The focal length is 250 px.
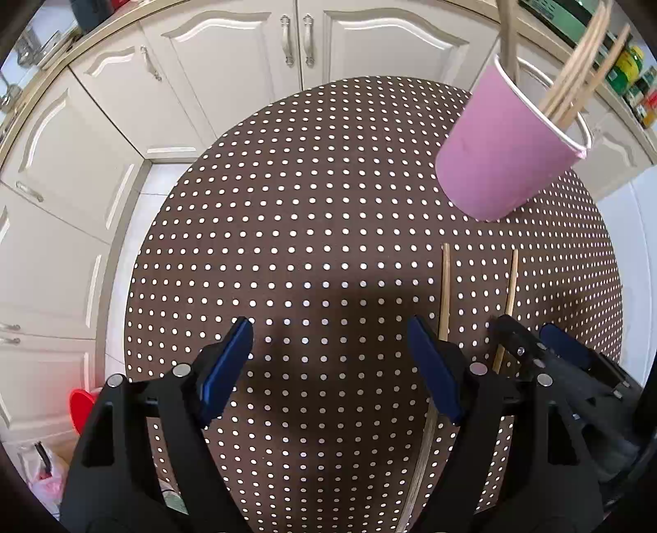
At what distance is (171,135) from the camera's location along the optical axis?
0.76m

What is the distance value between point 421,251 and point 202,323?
0.16 metres

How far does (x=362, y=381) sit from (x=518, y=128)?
174 millimetres

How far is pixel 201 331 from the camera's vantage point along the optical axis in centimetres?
15.0

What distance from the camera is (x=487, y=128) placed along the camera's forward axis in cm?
11.3

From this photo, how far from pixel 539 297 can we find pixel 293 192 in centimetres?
22.5

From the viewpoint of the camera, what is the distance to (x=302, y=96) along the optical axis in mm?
209

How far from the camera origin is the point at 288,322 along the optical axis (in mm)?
156

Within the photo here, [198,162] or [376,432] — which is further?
[198,162]

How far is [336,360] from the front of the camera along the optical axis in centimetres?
14.9

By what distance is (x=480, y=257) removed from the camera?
0.17m

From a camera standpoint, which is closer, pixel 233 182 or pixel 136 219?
pixel 233 182

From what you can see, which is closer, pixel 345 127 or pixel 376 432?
pixel 376 432

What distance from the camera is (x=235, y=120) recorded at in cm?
69.4

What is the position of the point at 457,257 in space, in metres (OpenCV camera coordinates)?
(0.093, 0.003, 0.169)

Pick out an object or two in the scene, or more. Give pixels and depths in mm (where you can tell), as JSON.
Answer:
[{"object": "plastic bag", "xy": [41, 472]}, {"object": "round brown dotted table", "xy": [329, 197], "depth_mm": 178}, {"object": "pink paper cup", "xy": [505, 156], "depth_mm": 113}]

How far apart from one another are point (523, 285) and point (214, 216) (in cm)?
25.2

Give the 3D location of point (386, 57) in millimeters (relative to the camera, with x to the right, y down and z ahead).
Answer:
(123, -428, 419)
